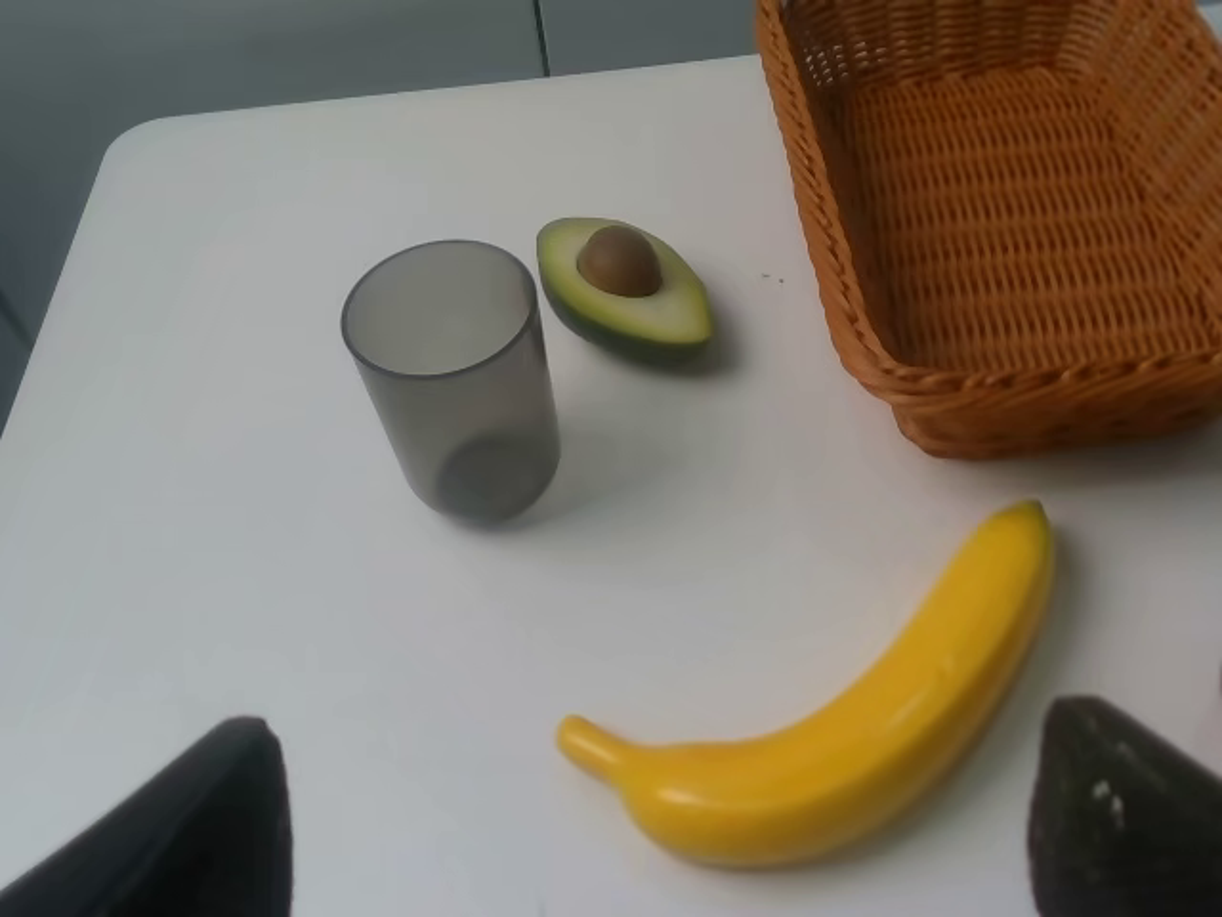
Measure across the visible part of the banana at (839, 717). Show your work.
Actual span ≈ 15.4 cm
Edges: (630, 817), (1039, 623)
Span in the image = sqrt((1039 - 630)^2 + (817 - 623)^2) = 453 px
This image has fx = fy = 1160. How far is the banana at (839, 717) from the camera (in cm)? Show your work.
Distance = focal length * actual span / span in the image = 1160 * 15.4 / 453 = 39.4 cm
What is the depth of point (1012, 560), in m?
0.406
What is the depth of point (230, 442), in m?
0.510
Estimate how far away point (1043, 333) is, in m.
0.494
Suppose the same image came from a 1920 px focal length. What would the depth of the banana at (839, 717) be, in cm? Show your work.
Distance = focal length * actual span / span in the image = 1920 * 15.4 / 453 = 65.3 cm
